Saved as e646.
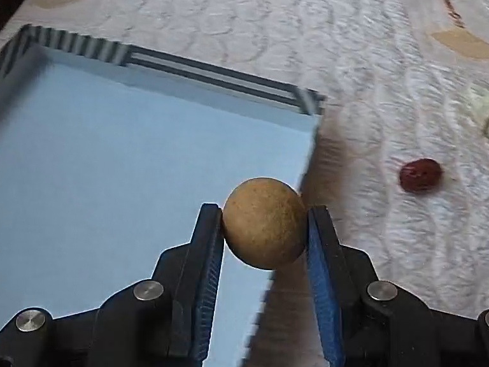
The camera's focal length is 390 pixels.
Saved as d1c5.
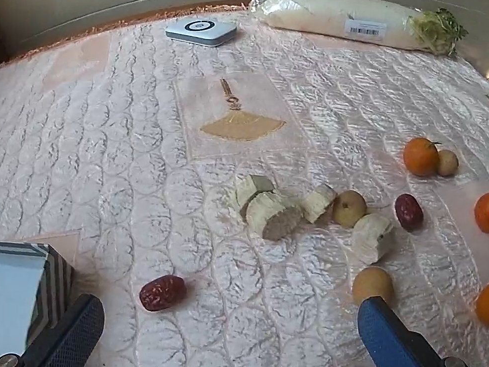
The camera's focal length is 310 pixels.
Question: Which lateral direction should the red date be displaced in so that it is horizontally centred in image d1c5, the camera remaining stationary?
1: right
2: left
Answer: 1

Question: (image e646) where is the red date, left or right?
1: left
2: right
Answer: 2

